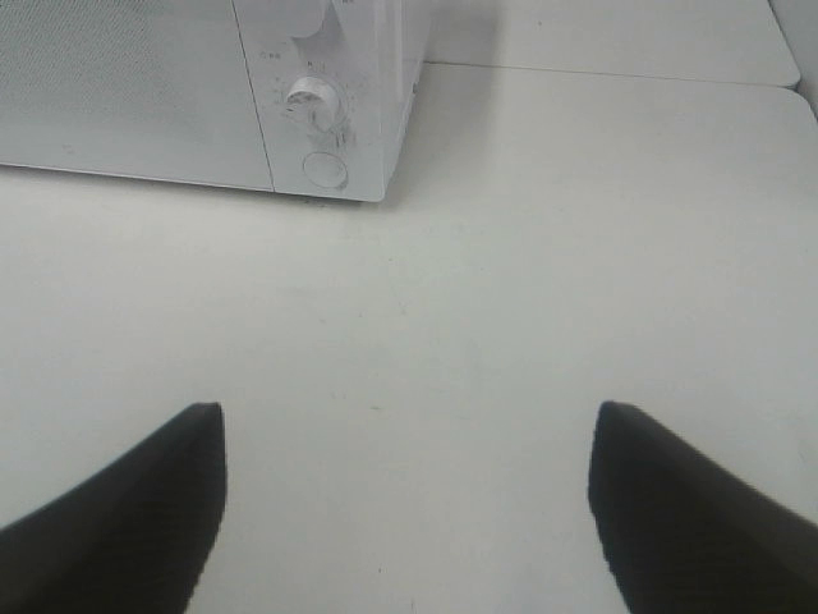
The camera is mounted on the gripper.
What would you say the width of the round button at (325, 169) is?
Something like 3.4 cm.
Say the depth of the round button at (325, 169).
50.5 cm, roughly.
